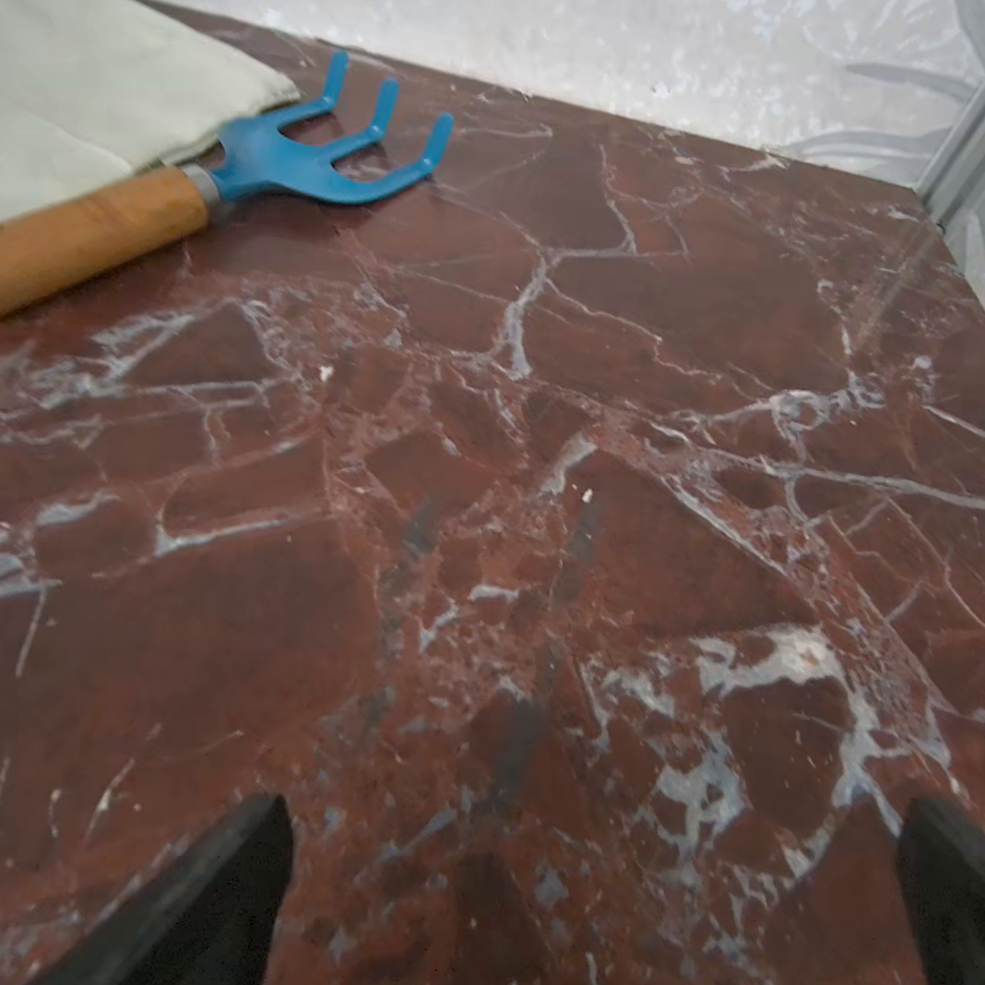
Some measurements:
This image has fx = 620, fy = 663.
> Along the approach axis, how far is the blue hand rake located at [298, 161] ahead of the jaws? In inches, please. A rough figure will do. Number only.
9
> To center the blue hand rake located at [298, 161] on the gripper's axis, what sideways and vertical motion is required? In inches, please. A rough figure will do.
left by 5, up by 3
